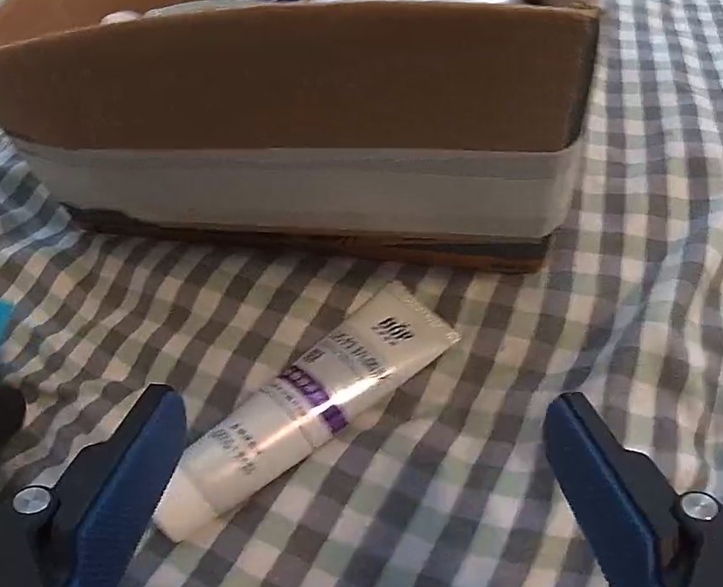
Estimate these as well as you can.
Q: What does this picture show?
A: A robot gripper's two blue-padded fingers are held over a checkered cloth where a white tube lies in front of a cardboard box.
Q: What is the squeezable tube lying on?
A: It is lying on the checkered cloth.
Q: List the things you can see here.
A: A cardboard box, a white tube with a purple band, a checkered cloth and two gripper fingers are in view.
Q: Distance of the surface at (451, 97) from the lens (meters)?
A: 0.122 metres
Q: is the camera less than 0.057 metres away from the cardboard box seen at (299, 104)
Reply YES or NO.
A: NO
